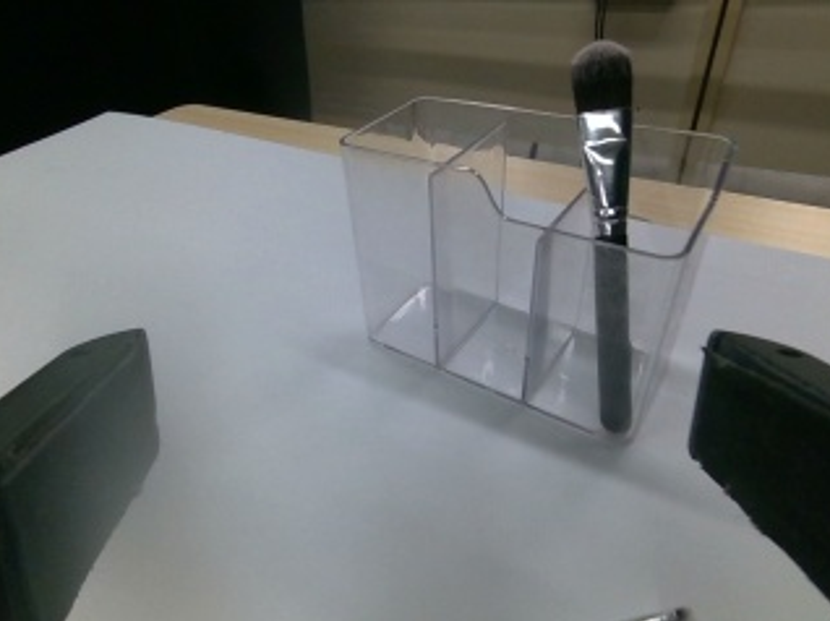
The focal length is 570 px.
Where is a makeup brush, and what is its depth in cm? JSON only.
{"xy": [601, 61], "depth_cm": 20.0}
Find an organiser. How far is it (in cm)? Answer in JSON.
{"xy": [481, 254], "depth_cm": 20.3}
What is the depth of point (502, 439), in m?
0.223
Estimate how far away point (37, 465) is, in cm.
6.1
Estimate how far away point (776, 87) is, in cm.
115.1
